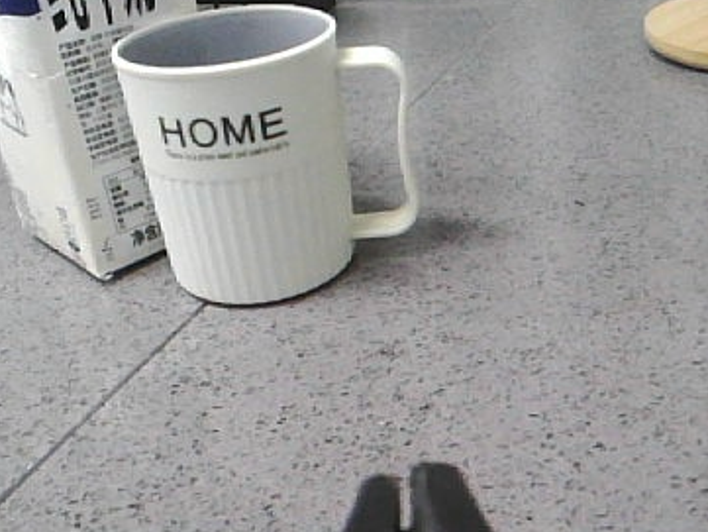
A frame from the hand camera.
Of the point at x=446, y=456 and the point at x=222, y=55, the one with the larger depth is the point at x=222, y=55.
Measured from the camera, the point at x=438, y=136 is 51cm away.
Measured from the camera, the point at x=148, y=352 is 36cm away.
